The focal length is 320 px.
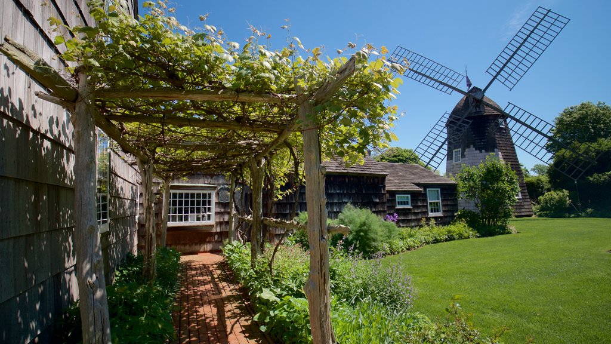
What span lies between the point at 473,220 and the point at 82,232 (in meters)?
18.0

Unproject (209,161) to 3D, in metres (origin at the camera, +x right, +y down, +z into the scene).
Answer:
(-2.19, -0.24, 7.25)

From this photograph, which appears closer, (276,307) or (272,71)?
(272,71)

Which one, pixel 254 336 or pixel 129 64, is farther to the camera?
pixel 254 336

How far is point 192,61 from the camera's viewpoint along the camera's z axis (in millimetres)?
2658

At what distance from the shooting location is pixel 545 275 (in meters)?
6.79

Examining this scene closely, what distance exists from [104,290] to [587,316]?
6013 millimetres

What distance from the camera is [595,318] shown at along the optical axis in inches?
175

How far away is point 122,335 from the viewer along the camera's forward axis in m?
2.75

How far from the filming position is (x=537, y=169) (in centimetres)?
7944

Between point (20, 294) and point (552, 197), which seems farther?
point (552, 197)

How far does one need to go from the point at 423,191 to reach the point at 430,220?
1578mm

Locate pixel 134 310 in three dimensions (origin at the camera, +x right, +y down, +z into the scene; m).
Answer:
(-1.80, 1.46, 3.37)

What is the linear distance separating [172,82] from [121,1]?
70cm

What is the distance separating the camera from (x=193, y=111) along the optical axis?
12.6 ft

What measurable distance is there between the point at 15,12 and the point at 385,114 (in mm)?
2979

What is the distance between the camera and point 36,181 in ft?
8.20

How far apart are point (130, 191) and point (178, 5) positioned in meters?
6.47

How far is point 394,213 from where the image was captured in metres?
15.2

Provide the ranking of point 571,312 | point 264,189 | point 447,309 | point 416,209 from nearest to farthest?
1. point 447,309
2. point 571,312
3. point 264,189
4. point 416,209

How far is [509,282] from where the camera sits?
641 cm

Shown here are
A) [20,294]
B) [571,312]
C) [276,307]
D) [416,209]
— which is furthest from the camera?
[416,209]

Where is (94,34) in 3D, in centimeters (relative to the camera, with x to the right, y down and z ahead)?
(-145, -95, 220)
